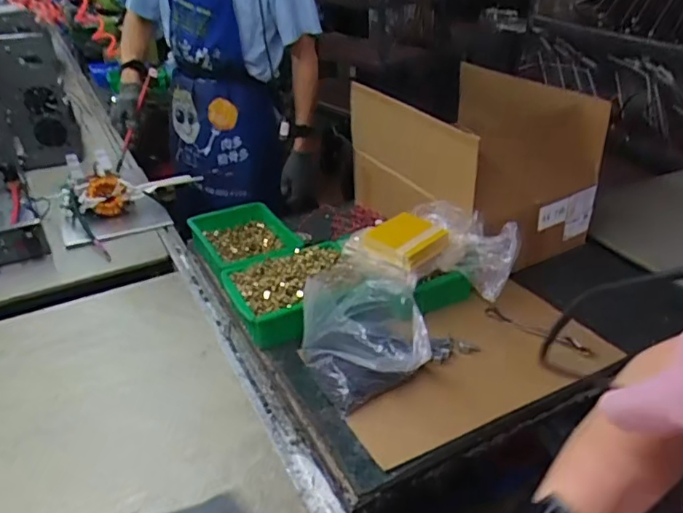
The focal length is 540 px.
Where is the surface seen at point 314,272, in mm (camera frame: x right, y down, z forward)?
(-49, 29, 1005)

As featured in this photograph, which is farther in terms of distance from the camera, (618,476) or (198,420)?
(198,420)

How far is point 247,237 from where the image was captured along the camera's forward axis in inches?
49.45

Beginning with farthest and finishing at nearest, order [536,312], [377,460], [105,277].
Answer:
[105,277] → [536,312] → [377,460]

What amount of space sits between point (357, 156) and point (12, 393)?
2.933ft

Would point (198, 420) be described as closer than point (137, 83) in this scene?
Yes

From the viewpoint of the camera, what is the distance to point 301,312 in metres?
0.894

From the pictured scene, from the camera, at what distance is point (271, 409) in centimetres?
83.5

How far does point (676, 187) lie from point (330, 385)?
1.227 meters

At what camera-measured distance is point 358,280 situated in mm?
1006

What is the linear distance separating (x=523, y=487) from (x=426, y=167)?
0.667m

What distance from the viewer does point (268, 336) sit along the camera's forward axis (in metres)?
0.916

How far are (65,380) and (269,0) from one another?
1.068 metres

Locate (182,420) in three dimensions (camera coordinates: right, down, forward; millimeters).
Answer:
(-244, 252, 832)

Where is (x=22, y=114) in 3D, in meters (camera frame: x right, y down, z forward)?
(-0.974, -0.434, 1.655)

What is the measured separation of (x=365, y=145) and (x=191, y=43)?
566mm

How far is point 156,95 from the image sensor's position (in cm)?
218.6

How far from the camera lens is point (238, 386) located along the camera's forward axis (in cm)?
88.9

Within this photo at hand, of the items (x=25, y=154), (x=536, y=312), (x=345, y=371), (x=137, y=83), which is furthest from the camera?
(x=25, y=154)

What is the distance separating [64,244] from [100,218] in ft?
0.389

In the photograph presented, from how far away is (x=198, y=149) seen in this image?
1620 mm

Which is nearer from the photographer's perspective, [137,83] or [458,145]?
[458,145]

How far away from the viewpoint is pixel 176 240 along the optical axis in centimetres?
131.5
